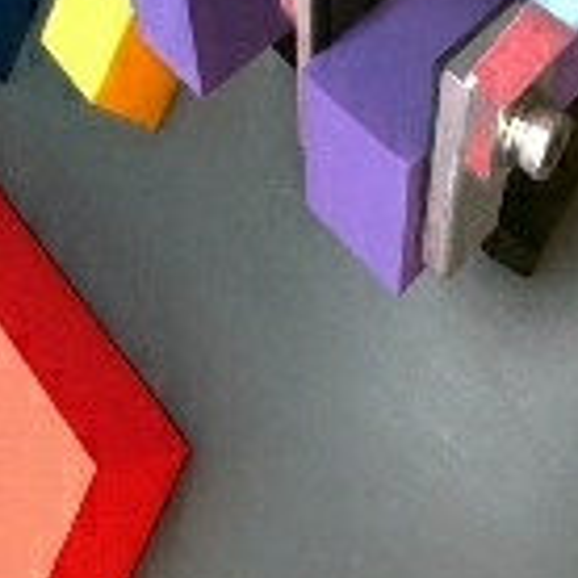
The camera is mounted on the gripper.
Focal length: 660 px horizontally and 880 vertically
1. How much distance separates the camera from the point at x=483, y=370? (in meters)
0.22 meters
2. depth of the point at x=23, y=282
(in meters)
0.29 meters
3. Compute the depth of the point at x=425, y=228 in camera coordinates. (in meters)
0.14 meters
4. So how far is the point at x=332, y=479 from the point at x=136, y=299? (in meters)
0.11 meters
5. Give me the range from the camera to the point at x=332, y=479. (in meters)
0.24 meters
